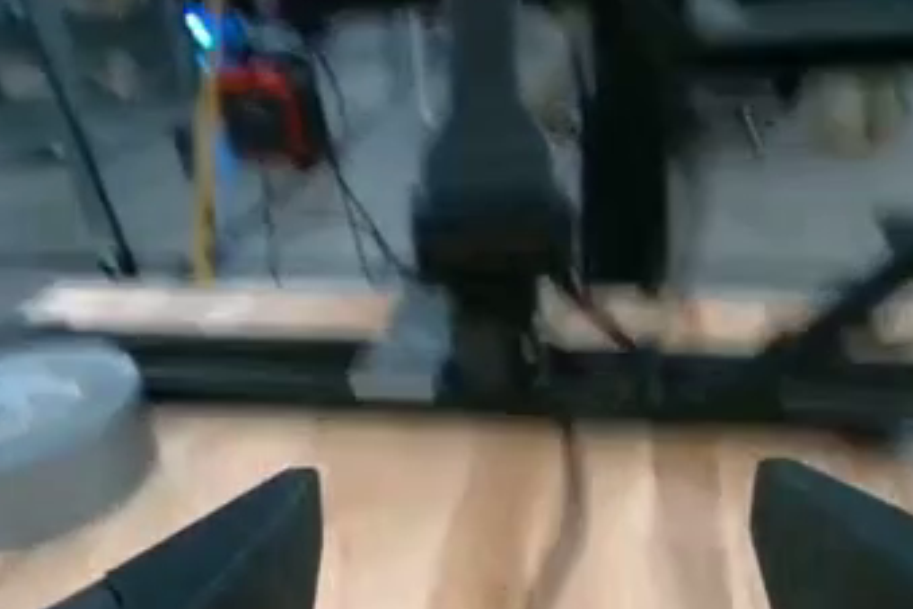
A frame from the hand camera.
In this wrist-cam shot, is the spool on the left or the right side of the fingers? Reply in plain English.
Left, as far as I can tell.
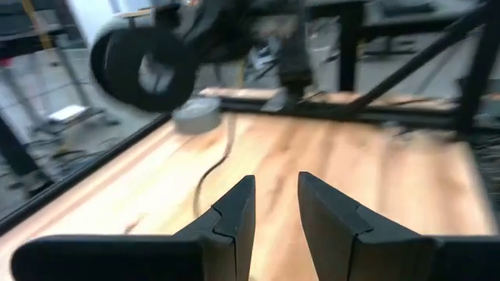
In this wrist-cam shot, is the small black spool at pixel (x=136, y=42) on the left or the right side of the fingers? Reply in plain English.
Left, as far as I can tell.
